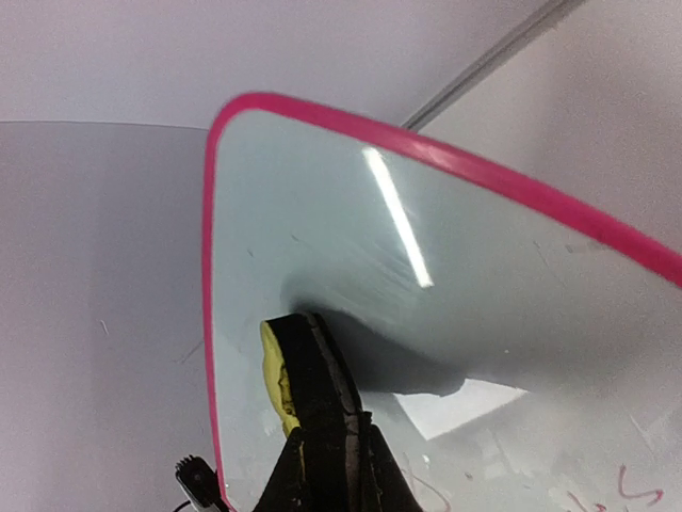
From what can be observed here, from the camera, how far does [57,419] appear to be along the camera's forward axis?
0.512 metres

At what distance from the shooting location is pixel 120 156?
0.594 m

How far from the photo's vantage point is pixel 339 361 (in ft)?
0.323

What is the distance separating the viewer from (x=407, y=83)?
43.7 cm

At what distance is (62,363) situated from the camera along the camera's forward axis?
20.88 inches

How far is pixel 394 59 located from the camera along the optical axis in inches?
15.21

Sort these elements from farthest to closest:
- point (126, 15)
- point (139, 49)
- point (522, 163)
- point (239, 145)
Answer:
point (139, 49) → point (126, 15) → point (522, 163) → point (239, 145)

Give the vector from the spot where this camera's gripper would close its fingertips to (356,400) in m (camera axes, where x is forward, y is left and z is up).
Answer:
(-0.005, -0.004, 0.014)

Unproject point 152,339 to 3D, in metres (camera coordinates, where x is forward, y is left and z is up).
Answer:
(0.588, 0.320, -0.147)

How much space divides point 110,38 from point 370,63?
0.328 m

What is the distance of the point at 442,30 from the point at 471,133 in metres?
0.115

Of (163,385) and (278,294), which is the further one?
(163,385)

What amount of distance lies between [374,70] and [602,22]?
0.948 ft

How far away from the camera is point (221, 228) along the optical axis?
0.128m

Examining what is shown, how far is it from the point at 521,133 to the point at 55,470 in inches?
35.78

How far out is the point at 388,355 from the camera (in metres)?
0.109

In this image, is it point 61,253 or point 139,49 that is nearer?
point 139,49

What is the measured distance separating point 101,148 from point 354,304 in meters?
0.689

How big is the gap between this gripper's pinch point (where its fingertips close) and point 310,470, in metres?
0.022

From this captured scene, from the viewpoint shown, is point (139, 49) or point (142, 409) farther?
point (142, 409)

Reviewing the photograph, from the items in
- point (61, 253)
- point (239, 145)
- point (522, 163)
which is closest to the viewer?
point (239, 145)

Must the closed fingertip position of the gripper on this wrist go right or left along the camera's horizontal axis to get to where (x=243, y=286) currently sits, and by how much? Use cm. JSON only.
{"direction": "left", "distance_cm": 3.5}

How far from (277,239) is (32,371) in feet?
2.337

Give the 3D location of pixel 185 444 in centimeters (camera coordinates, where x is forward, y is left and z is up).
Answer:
(58.3, 27.3, -34.7)

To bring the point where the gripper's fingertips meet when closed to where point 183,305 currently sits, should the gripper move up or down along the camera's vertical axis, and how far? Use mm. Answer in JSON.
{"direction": "down", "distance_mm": 35}

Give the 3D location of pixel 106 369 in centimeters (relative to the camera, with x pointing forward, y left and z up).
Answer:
(55.6, 41.1, -20.4)

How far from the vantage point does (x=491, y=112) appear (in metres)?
0.312
